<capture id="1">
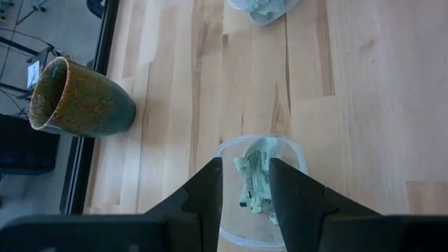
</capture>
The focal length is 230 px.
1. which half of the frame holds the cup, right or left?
left
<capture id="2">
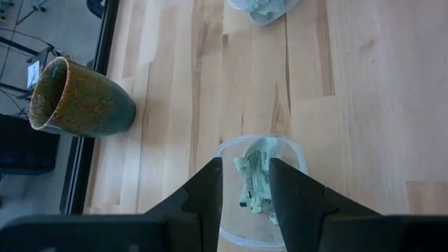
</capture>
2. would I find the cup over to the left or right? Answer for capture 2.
left
